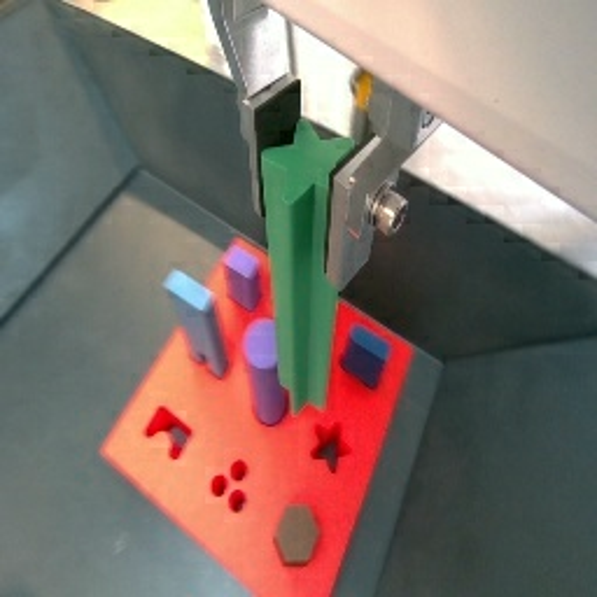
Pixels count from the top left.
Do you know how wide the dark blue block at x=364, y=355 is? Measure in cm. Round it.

4 cm.

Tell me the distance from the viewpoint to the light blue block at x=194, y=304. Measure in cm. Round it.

29 cm.

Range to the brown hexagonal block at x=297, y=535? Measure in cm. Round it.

27 cm.

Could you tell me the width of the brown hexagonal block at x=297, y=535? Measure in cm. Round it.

3 cm.

